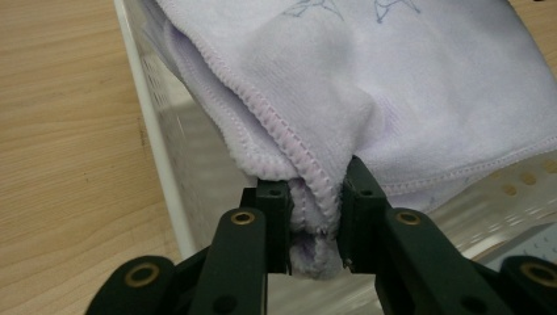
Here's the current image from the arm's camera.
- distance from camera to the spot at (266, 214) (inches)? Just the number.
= 3.1
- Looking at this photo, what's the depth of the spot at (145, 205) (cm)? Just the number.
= 19.4
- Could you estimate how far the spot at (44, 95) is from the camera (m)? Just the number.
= 0.241
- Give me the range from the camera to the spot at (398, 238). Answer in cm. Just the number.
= 6.5
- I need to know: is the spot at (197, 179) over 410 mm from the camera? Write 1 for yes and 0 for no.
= 0
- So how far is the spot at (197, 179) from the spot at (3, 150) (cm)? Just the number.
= 14.8
